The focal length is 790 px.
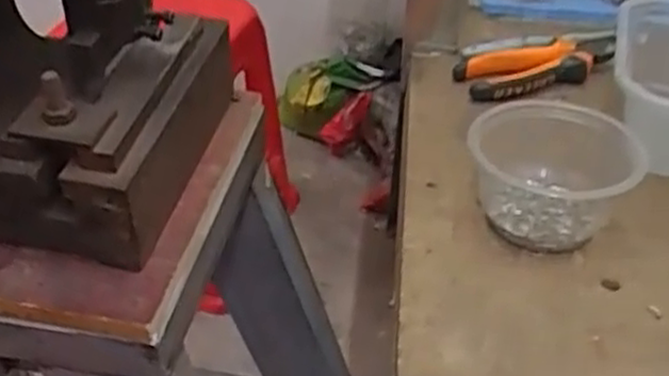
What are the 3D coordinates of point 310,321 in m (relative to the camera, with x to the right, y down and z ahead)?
(-0.028, 0.159, 0.932)

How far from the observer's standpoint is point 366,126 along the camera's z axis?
66.87 inches

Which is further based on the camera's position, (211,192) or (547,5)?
(547,5)

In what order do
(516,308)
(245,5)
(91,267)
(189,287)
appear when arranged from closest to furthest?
(516,308), (91,267), (189,287), (245,5)

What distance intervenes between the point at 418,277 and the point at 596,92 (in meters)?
0.289

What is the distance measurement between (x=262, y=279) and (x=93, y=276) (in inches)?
11.51

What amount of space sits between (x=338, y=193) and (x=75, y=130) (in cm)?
115.9

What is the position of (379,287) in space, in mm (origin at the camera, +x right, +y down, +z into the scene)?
(88, 192, 1518)

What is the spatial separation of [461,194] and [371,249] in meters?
0.954

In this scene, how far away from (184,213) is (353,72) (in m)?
1.107

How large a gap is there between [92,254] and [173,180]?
0.105 metres

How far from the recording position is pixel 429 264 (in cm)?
52.7

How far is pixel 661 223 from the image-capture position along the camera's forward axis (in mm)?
566

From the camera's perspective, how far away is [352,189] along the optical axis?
1.695 m

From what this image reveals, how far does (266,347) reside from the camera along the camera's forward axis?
2.978 ft

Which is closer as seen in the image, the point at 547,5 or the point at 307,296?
the point at 547,5

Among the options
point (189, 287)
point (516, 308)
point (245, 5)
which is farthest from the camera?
point (245, 5)

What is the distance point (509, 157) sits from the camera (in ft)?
1.917

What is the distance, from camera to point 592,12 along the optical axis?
79.4 centimetres

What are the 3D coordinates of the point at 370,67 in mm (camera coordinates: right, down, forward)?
(75, -245, 1662)

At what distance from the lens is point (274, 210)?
826 mm

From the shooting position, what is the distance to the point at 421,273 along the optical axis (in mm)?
521

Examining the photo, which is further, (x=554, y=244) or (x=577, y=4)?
(x=577, y=4)
